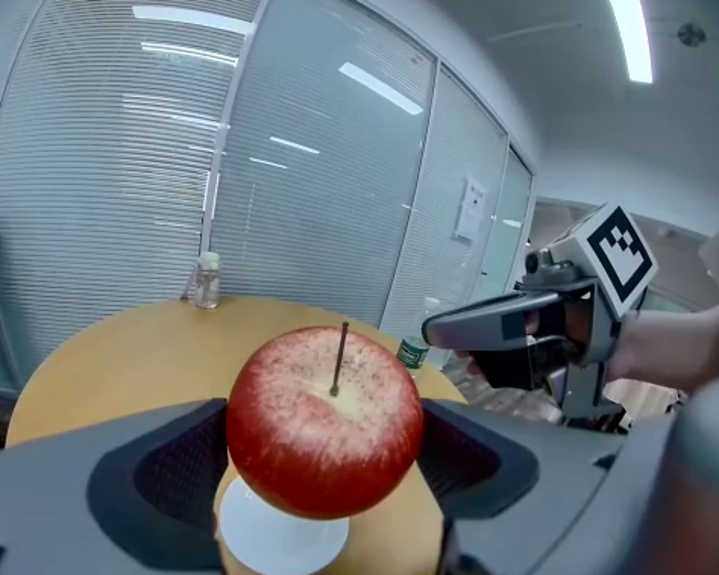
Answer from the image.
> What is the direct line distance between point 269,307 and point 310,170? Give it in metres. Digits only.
0.639
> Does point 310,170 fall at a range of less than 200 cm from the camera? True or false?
True
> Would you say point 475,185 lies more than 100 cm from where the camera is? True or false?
True
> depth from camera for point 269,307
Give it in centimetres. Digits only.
78.9
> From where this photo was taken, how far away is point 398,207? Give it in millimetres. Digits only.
1313
